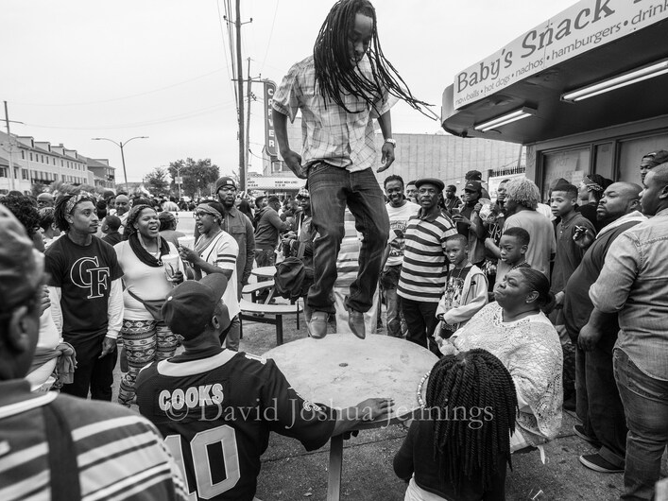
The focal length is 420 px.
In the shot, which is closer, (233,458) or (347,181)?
(233,458)

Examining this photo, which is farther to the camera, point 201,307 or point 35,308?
point 201,307

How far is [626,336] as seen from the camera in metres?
2.69

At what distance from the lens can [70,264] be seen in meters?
3.17

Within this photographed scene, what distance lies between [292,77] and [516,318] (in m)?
2.16

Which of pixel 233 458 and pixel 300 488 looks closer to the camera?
pixel 233 458

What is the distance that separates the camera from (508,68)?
5.37 m

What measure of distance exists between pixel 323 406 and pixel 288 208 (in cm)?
1390

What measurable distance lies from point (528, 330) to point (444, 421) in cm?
96

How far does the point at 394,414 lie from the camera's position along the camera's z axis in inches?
92.1

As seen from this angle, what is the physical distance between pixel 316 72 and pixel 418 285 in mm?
2465

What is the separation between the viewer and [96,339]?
10.9 feet

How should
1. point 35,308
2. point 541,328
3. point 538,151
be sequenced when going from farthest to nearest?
point 538,151, point 541,328, point 35,308

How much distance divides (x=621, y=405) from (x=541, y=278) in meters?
1.28

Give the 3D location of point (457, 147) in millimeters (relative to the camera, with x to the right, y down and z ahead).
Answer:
(10527, -8729, 36322)

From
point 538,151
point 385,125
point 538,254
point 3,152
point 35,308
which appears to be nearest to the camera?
point 35,308

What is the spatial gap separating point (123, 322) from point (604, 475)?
12.8ft

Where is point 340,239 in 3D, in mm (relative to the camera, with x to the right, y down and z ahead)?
(43, -72, 2819)

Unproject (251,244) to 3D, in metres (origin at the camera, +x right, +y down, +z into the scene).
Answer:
(-1.22, -0.09, 6.28)

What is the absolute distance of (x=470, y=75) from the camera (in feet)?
20.6

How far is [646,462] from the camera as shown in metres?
2.57

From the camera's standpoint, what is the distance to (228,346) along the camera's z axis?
4623 mm

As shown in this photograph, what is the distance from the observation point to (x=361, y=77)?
2.76 metres
